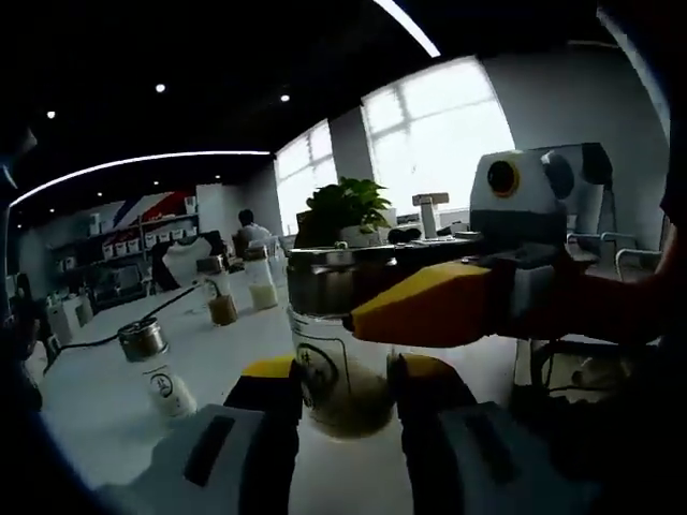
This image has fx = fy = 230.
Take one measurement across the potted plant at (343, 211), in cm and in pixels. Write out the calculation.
True size ≈ 37.7 cm
Opposite edges: (304, 213), (381, 211)
Size in pixels = √((381 − 304)² + (213 − 211)²) = 77 px
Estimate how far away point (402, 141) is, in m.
2.367
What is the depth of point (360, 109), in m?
2.561
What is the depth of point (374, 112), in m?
2.504
